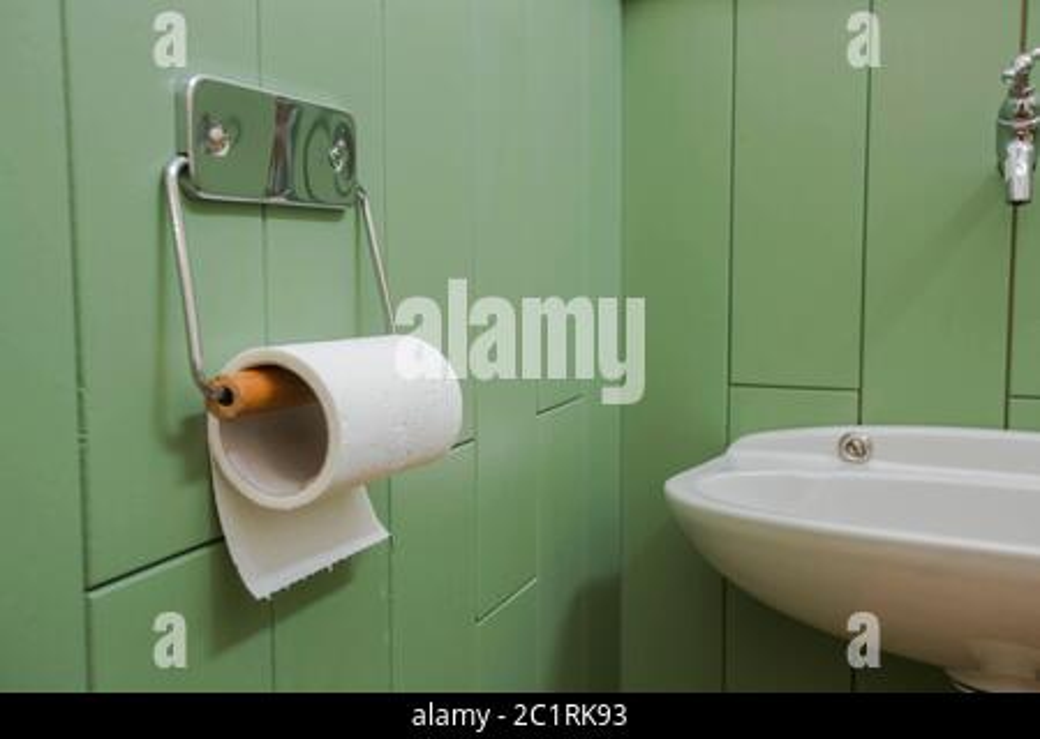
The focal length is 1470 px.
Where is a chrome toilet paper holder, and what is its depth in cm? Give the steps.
Location: (260, 174)
Endpoints: (213, 398), (276, 93)
Size in the image = sqrt((276 - 213)**2 + (398 - 93)**2) = 311 px
Physical size ~ 15.6 cm
Depth = focal length * physical size / size in the image = 1470 * 15.6 / 311 = 73.7 cm
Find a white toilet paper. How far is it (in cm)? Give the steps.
Location: (327, 451)
Endpoints: (232, 557), (426, 345)
Size in the image = sqrt((426 - 232)**2 + (557 - 345)**2) = 287 px
Physical size ~ 14.3 cm
Depth = focal length * physical size / size in the image = 1470 * 14.3 / 287 = 73.2 cm
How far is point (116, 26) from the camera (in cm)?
66.0
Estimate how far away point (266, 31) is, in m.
0.747
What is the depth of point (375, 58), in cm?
84.2
